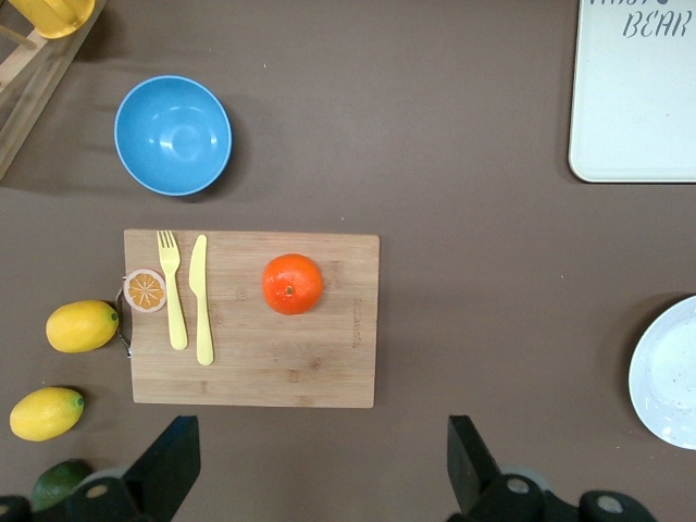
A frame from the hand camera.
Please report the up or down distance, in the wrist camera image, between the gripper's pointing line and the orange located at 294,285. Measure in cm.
up by 1.0 cm

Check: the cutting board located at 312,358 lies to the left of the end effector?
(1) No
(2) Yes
2

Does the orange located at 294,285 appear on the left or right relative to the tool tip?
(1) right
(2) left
2

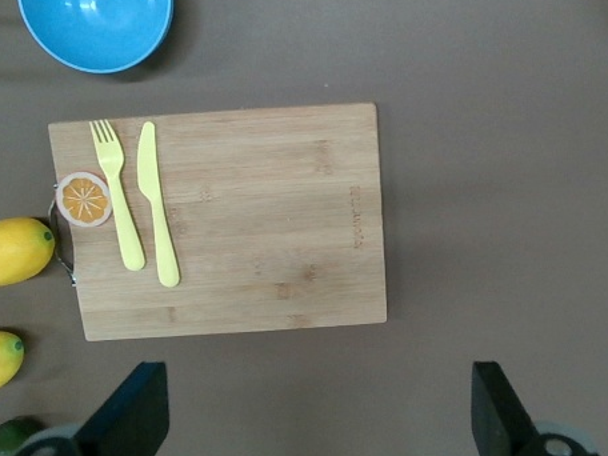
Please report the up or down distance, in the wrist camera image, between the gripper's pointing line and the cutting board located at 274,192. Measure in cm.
up by 1.4 cm

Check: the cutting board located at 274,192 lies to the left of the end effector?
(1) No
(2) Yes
2

